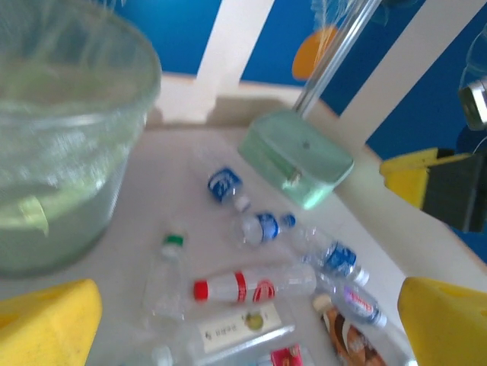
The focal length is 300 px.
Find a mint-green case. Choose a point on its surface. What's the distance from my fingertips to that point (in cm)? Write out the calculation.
Where the fingertips would meet: pixel (248, 294), depth ≈ 9.4 cm
Mint-green case: pixel (286, 150), depth ≈ 71.0 cm
Forward = object depth − fingertip depth = 71.0 − 9.4 = 61.6 cm
Right of the fingertips ≈ 9.9 cm
Down from the fingertips ≈ -11.0 cm
Distance = √(forward² + right² + down²) = √(61.6² + 9.9² + (-11.0)²) = 63.4 cm
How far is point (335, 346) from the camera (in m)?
0.484
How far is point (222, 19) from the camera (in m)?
0.614
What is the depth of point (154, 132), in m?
0.702
